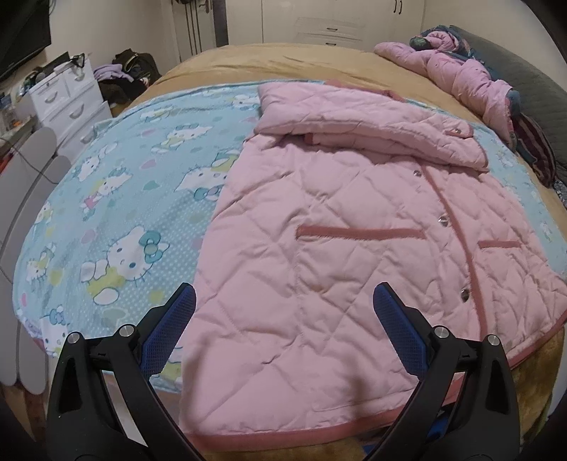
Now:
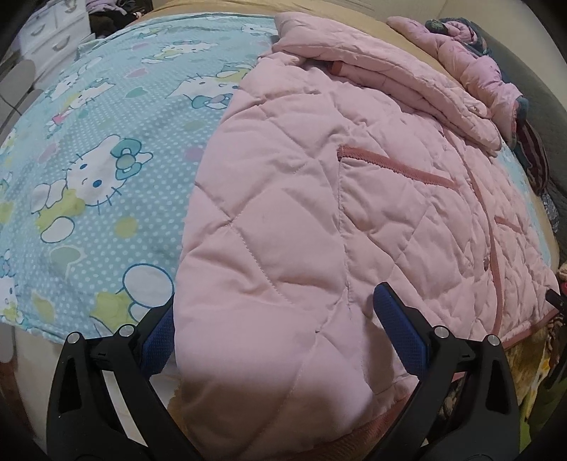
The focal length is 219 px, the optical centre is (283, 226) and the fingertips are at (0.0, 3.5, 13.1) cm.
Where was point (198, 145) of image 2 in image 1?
[200, 235]
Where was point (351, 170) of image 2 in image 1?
[305, 245]
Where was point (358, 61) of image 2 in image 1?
[325, 128]
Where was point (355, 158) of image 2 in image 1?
[309, 235]
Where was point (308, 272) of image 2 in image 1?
[263, 325]
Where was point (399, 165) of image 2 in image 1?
[351, 231]
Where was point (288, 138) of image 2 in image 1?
[257, 228]
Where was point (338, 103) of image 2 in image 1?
[304, 181]
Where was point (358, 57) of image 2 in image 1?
[323, 125]
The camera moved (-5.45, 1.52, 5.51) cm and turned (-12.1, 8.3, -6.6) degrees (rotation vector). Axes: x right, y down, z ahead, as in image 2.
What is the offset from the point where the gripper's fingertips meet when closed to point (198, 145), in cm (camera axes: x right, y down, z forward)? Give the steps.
Match in image 1: (200, 235)
Lens distortion: too large to triangulate
Estimated depth ≈ 15.7 cm
Right of the camera ≈ -6.8 cm
Down from the camera ≈ -6.5 cm
From the fingertips = (right, down, depth) − fingertips = (-6.8, -6.5, 15.7) − (0.0, 3.5, 13.1) = (-6.8, -10.0, 2.6) cm
Between the fingers? no
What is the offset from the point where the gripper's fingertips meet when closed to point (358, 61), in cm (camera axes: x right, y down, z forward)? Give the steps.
Match in image 1: (325, 128)
Lens distortion: too large to triangulate
Estimated depth ≈ 20.2 cm
Right of the camera ≈ 9.3 cm
Down from the camera ≈ -20.5 cm
From the fingertips = (right, down, depth) − fingertips = (9.3, -20.5, 20.2) − (0.0, 3.5, 13.1) = (9.3, -24.0, 7.1) cm
Between the fingers? no
